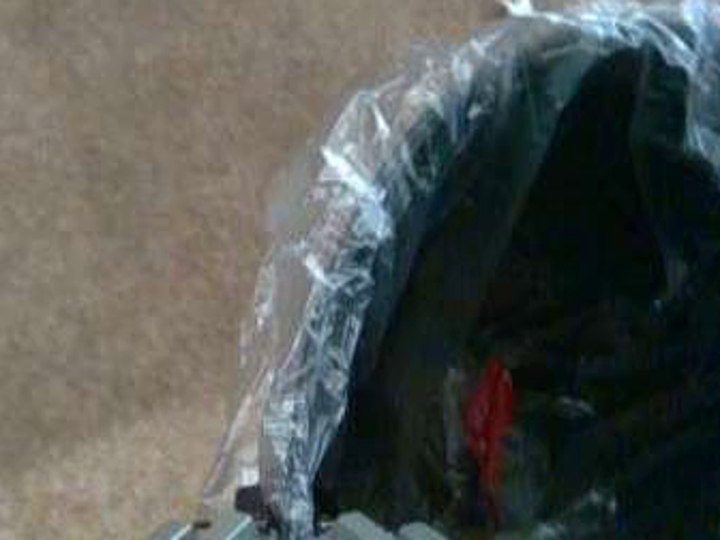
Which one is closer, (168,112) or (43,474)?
(43,474)

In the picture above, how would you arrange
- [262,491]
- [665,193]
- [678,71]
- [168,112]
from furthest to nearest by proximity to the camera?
[168,112] → [665,193] → [678,71] → [262,491]

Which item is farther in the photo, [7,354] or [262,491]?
[7,354]

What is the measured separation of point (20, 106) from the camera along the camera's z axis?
491mm

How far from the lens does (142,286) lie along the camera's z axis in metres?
0.483

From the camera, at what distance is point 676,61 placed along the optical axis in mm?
202

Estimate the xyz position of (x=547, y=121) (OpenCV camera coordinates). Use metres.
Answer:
(0.050, -0.031, 0.200)

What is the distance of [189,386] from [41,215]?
0.143 meters

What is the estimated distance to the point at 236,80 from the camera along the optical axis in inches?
22.30

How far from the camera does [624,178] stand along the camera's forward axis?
0.229 metres

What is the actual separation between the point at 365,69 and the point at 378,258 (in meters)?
0.465

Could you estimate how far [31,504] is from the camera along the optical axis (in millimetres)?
412

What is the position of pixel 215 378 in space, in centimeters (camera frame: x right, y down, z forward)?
(-10.4, 5.7, 48.3)

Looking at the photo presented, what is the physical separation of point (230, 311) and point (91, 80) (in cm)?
17.8

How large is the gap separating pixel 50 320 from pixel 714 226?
391mm

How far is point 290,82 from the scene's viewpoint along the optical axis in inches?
23.04

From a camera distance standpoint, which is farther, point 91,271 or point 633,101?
point 91,271

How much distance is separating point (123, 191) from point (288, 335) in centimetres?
37.7

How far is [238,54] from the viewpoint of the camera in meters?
0.575

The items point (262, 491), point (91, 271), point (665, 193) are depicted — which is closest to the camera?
point (262, 491)

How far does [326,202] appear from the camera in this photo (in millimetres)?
173

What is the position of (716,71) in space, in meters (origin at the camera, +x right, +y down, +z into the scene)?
(0.095, -0.040, 0.205)
